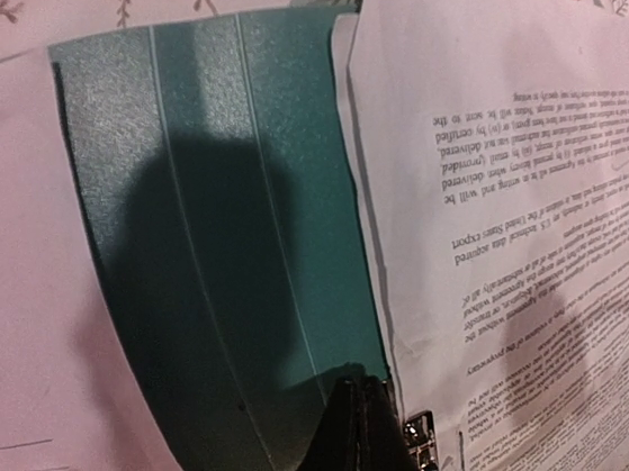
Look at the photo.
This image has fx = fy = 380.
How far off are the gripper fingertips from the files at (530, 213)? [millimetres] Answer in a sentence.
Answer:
The gap from the gripper tips to the files at (530, 213) is around 79 mm.
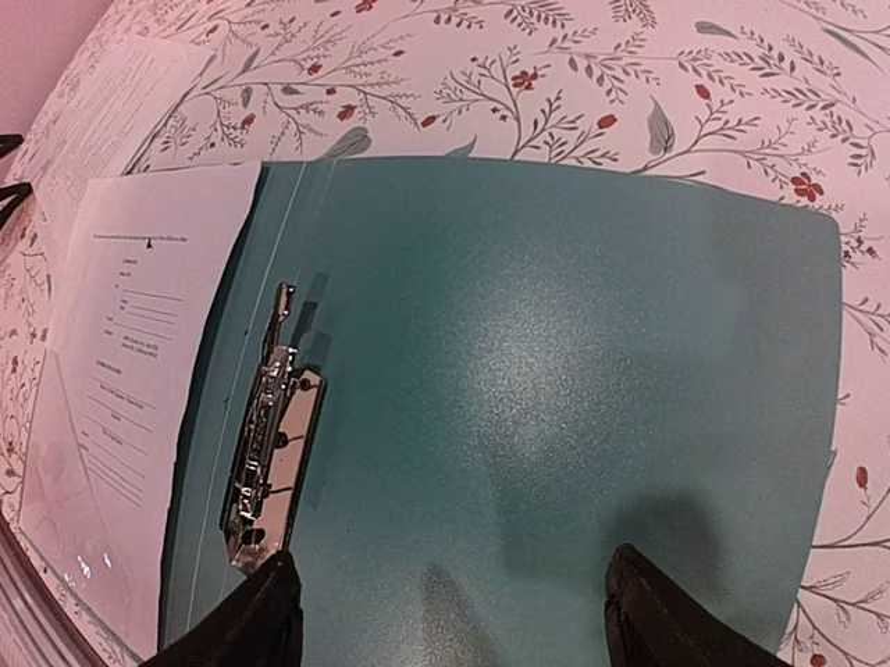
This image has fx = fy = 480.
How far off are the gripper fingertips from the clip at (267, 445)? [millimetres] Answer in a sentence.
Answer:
The gap from the gripper tips to the clip at (267, 445) is around 115 mm.
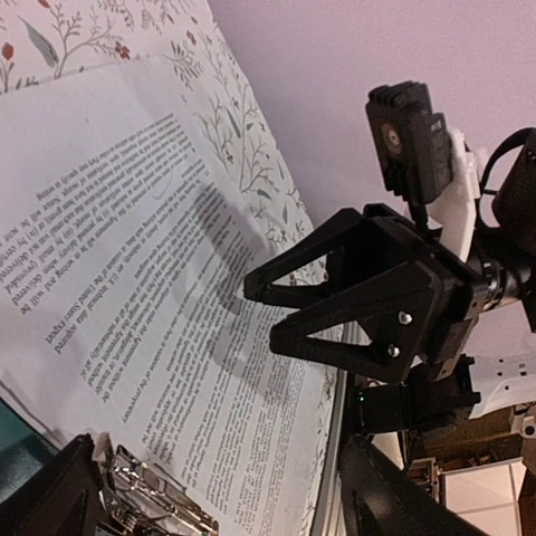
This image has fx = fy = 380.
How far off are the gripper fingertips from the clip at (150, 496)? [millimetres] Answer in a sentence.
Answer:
The gap from the gripper tips to the clip at (150, 496) is around 54 mm.
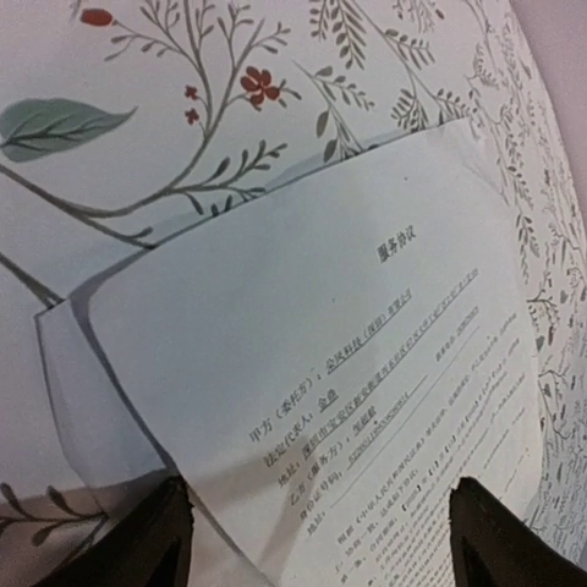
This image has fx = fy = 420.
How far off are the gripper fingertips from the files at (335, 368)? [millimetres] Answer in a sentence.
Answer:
The gap from the gripper tips to the files at (335, 368) is around 48 mm.
